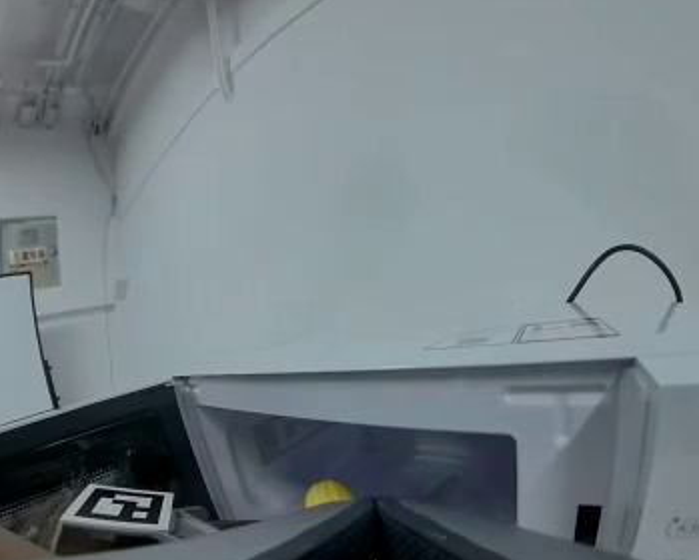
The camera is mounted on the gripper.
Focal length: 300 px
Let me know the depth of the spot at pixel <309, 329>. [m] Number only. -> 0.888
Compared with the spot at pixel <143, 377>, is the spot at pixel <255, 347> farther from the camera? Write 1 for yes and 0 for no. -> 0
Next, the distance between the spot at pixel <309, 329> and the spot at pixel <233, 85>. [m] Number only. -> 1.011
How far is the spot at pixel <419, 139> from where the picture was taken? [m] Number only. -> 0.680
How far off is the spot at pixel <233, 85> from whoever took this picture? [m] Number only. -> 1.118
